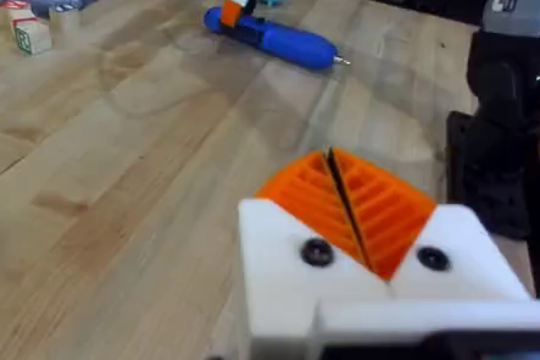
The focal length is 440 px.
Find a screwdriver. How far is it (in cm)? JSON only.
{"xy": [301, 48], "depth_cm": 60.5}
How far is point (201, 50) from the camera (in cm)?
62.9
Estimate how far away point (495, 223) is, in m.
0.403
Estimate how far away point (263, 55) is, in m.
0.642
